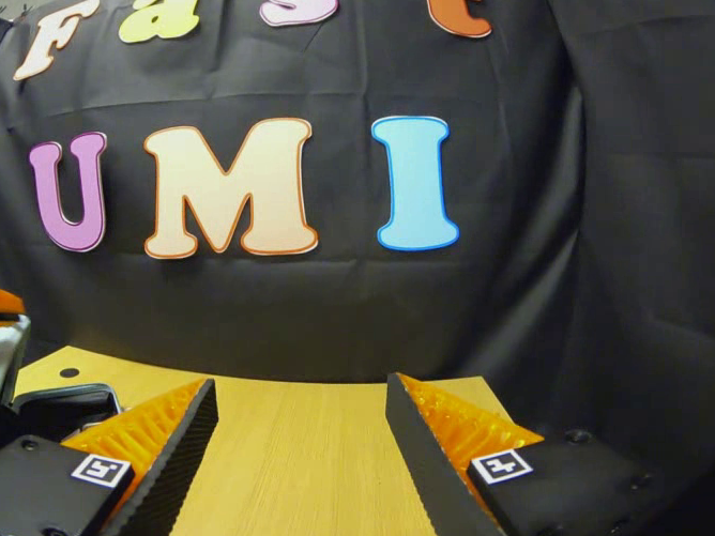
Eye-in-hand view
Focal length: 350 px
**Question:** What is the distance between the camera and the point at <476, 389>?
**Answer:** 28.5 inches.

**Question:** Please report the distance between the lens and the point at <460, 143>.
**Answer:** 26.7 inches.

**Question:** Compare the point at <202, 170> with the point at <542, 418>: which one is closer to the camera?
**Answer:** The point at <202, 170>.

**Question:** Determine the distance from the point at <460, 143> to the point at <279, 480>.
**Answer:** 32.0 inches.

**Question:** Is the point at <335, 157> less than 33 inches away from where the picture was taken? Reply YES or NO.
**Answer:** YES.

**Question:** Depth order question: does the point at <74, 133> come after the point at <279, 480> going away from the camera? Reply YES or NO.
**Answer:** YES.

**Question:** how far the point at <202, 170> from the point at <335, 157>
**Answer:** 11.3 inches.

